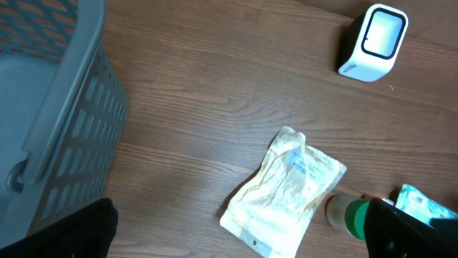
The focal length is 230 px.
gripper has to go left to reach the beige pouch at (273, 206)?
Nope.
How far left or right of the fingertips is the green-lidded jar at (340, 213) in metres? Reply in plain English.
0.193 meters right to line up with the green-lidded jar at (340, 213).
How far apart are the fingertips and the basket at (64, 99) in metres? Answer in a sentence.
It measures 0.139 meters.
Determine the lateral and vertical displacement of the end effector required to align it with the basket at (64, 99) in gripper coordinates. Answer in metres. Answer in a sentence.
The alignment correction needed for the basket at (64, 99) in the end effector's frame is 0.112 meters left and 0.021 meters up.
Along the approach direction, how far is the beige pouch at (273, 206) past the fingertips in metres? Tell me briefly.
Approximately 0.240 meters.
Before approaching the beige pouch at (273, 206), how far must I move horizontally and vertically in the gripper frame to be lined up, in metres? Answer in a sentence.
Aligning the claw with the beige pouch at (273, 206) in the gripper frame takes 0.077 meters right and 0.232 meters down.
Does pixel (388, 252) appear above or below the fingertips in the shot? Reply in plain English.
In the shot, pixel (388, 252) is below the fingertips.
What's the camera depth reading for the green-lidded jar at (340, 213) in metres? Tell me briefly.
Looks like 0.400 meters.
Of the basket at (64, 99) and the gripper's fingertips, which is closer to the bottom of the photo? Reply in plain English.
The gripper's fingertips are nearer the bottom of the photo than the basket at (64, 99).
